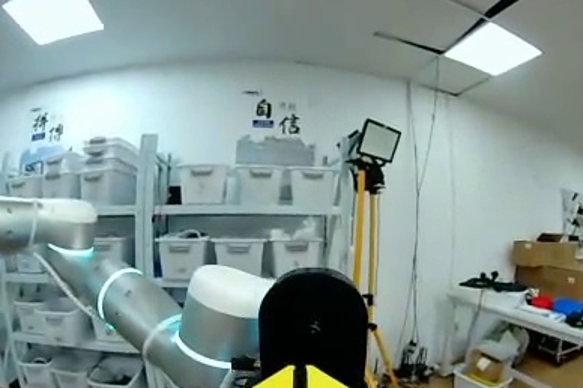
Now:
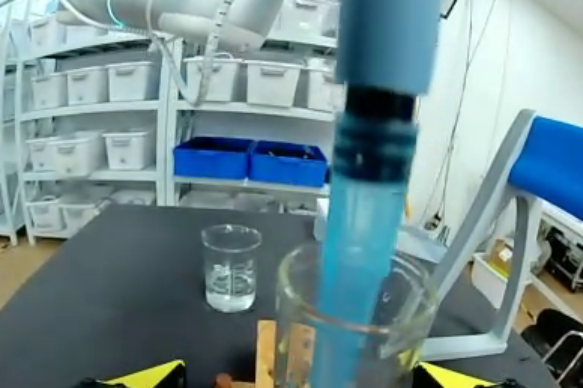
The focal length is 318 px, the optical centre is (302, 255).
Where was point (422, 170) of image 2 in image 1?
[391, 304]
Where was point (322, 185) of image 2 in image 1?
hidden
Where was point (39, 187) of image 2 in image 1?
[29, 347]
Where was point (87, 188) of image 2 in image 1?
[77, 352]
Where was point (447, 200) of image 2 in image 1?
[418, 324]
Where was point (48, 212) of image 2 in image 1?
[41, 374]
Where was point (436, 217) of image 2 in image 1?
[411, 343]
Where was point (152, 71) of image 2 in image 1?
[126, 247]
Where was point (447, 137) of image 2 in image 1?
[409, 268]
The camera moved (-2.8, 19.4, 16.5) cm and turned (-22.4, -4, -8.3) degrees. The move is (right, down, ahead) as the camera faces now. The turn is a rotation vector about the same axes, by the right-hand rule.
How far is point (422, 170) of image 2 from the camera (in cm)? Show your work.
Same point in image 1: (391, 304)
Lens distortion: too large to triangulate
Estimated depth: about 231.2 cm
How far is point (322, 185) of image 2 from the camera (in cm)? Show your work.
Same point in image 1: hidden, so can't triangulate
Estimated depth: about 172.3 cm
